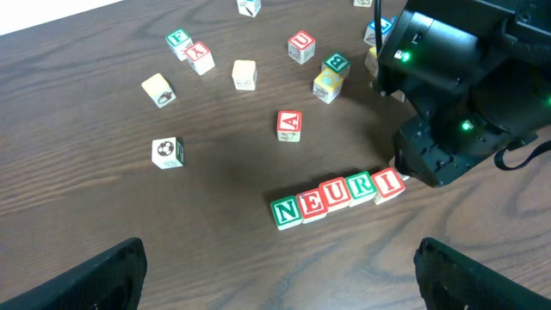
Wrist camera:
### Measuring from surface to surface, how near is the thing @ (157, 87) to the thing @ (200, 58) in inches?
around 2 inches

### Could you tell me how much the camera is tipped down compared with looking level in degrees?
around 67 degrees

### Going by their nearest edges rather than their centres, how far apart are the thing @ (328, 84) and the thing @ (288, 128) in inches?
around 2 inches

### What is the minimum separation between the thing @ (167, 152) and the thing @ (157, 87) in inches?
around 3 inches

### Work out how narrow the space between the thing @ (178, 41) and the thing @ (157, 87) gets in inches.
around 2 inches

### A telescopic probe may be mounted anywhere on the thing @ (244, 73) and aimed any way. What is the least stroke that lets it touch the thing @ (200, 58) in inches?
around 2 inches

